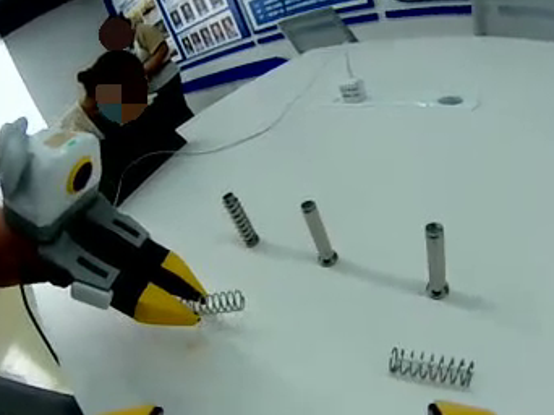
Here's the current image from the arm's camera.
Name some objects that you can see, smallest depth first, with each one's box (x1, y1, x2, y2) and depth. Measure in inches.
metal pin: [424, 222, 449, 298], 8.5 in
metal pin: [301, 199, 339, 267], 10.9 in
white power adapter: [339, 50, 366, 104], 20.3 in
gray mesh chair: [279, 8, 356, 53], 55.7 in

